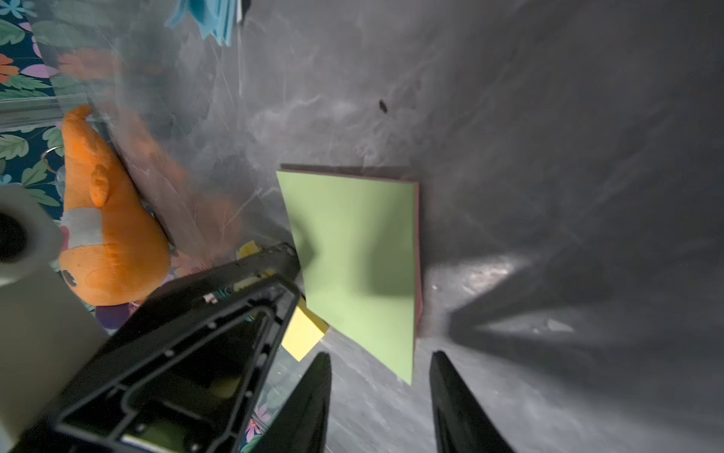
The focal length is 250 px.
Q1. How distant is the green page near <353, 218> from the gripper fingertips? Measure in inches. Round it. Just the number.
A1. 2

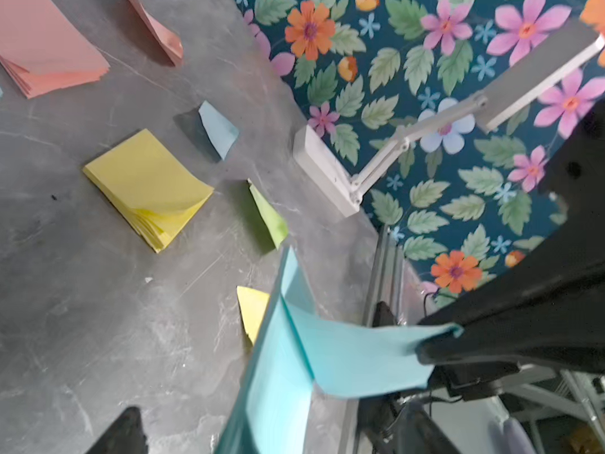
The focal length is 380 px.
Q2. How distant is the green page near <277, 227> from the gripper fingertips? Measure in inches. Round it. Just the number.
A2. 13

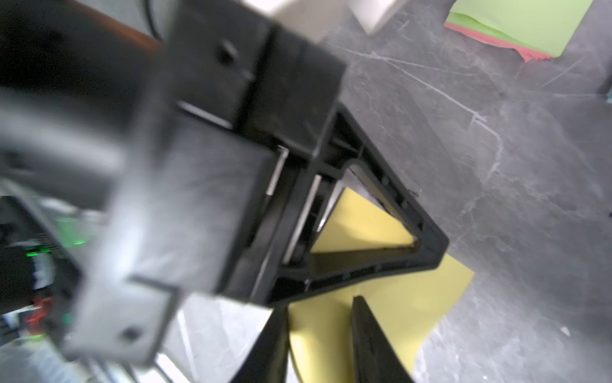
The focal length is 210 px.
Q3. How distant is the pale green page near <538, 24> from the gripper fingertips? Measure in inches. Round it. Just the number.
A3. 9

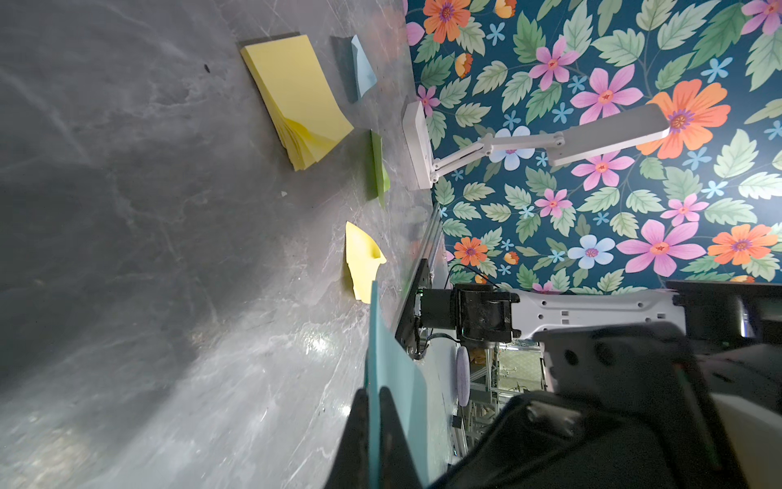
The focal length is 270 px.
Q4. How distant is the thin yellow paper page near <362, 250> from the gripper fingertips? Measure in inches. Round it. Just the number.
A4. 8

